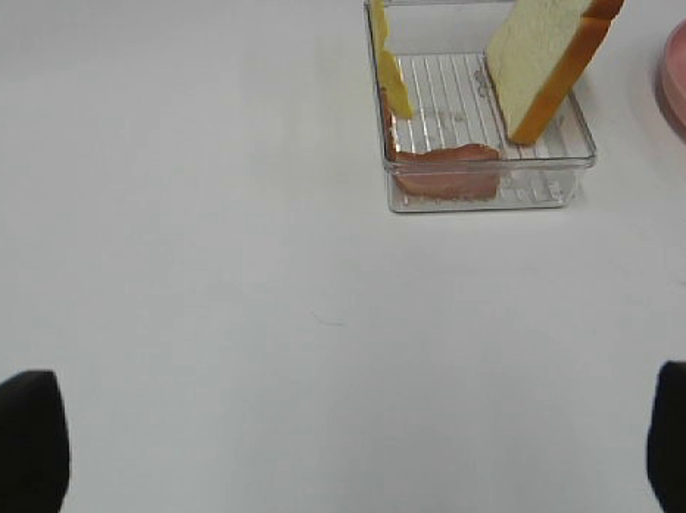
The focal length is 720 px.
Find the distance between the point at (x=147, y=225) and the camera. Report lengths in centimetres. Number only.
47
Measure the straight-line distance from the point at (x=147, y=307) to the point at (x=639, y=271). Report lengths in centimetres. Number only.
30
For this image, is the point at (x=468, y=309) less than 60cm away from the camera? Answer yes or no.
yes
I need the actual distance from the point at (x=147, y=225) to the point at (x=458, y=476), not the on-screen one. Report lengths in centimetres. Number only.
25
